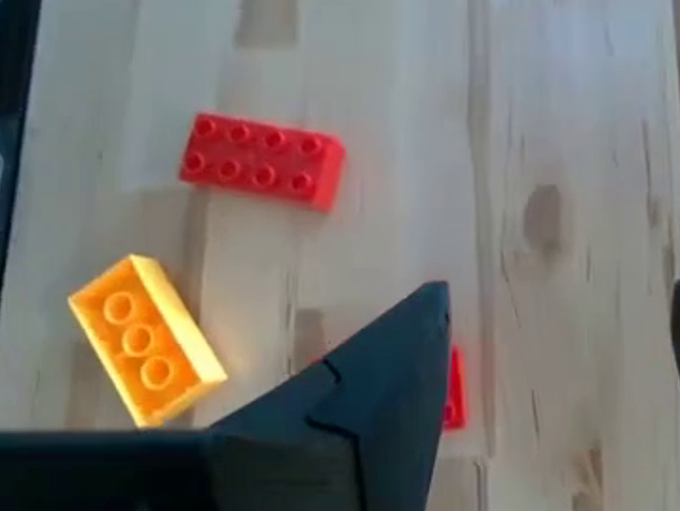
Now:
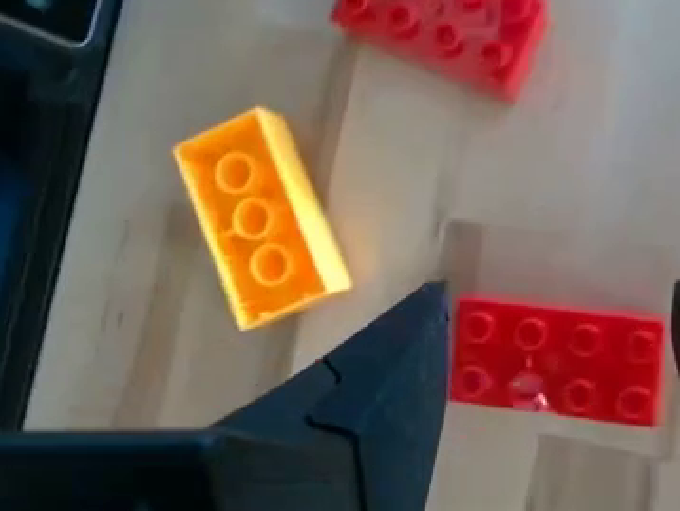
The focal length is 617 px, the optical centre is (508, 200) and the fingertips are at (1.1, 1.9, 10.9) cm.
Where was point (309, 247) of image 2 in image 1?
[186, 353]
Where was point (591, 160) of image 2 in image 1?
[395, 242]
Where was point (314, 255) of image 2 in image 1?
[191, 358]
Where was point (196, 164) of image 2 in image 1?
[88, 307]
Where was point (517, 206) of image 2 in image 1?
[346, 288]
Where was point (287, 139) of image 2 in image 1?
[159, 274]
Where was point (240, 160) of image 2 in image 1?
[122, 297]
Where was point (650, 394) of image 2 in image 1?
[457, 402]
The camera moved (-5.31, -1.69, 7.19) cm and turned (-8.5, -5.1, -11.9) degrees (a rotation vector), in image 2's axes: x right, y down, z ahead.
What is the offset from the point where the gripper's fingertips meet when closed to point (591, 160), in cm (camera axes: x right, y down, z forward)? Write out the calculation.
In image 1: (395, 242)
Lens distortion: small
Without the rotation = (395, 242) rotated by (8.5, 5.1, 11.9) degrees = (454, 133)
Disparity in x = 454 - 591 = -137 px
Pixels from centre = 454 - 508 = -54 px
Depth = (focal length * move right - pixels from centre * move ahead) / disparity = (617 * (-5.31) - (-54) * 7.19) / (-137) = (-3276.27 - (-388.26)) / (-137) = -2888.01 / (-137) = 21.1 cm
Right of the camera = (x - centre x) * depth / focal length = (591 - 508) * 21.1 / 617 = 2.8 cm
Down from the camera = (y - centre y) * depth / focal length = (160 - 200) * 21.1 / 617 = -1.4 cm
From the fingertips = (right, down, depth) - fingertips = (2.8, -1.4, 21.1) - (1.1, 1.9, 10.9) = (1.7, -3.3, 10.2) cm
Between the fingers? no
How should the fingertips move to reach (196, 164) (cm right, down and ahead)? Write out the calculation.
In image 1: (88, 307)
Lens distortion: small, but there's too little parallax to triangulate reliably
Depth: about 19.9 cm
Right of the camera = (x - centre x) * depth / focal length = (196 - 508) * 19.9 / 617 = -10.1 cm
Down from the camera = (y - centre y) * depth / focal length = (164 - 200) * 19.9 / 617 = -1.2 cm
From the fingertips = (right, down, depth) - fingertips = (-10.1, -1.2, 19.9) - (1.1, 1.9, 10.9) = (-11.2, -3.1, 9.0) cm
Between the fingers? no
